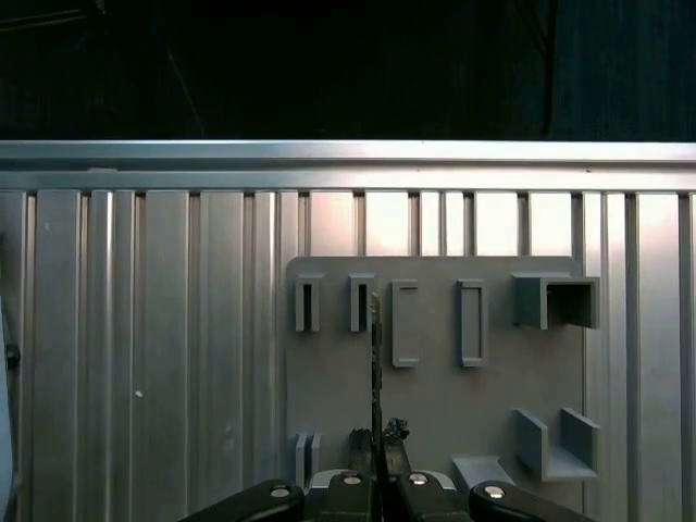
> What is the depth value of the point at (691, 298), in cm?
Close to 31.1 cm.
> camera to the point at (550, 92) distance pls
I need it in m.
Its depth is about 1.113 m.
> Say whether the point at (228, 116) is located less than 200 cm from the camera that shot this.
yes
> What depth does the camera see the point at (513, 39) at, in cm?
It's about 113.7 cm away.
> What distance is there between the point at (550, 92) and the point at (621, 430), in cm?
Just about 104.2 cm.
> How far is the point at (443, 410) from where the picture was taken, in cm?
It's 30.2 cm away.
